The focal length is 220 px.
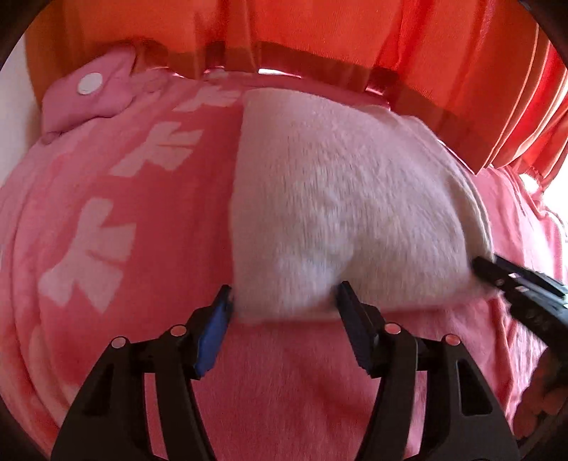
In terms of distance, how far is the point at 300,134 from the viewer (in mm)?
125

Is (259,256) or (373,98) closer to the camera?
(259,256)

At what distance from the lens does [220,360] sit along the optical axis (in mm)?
104

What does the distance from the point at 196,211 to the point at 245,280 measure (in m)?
0.085

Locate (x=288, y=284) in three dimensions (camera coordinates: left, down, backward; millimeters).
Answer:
(-2, 23, -97)

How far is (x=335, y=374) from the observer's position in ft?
0.352

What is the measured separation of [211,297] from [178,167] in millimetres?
130

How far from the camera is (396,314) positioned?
13.4cm

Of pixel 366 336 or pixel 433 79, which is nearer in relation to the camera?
pixel 366 336

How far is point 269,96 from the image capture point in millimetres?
154

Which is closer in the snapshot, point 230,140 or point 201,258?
point 201,258

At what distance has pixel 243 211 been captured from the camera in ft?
0.367

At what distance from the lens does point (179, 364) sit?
55 millimetres

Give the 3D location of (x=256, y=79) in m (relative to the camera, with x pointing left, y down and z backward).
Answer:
(0.051, -0.280, -0.329)

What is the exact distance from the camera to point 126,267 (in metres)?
0.122

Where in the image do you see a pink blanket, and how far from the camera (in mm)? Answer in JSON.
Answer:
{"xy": [124, 220], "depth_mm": 142}

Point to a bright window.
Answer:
[557,184]

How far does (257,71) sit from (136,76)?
233 millimetres

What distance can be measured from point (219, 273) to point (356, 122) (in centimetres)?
14.6

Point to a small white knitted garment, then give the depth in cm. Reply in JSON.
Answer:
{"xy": [341, 199], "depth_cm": 10.9}
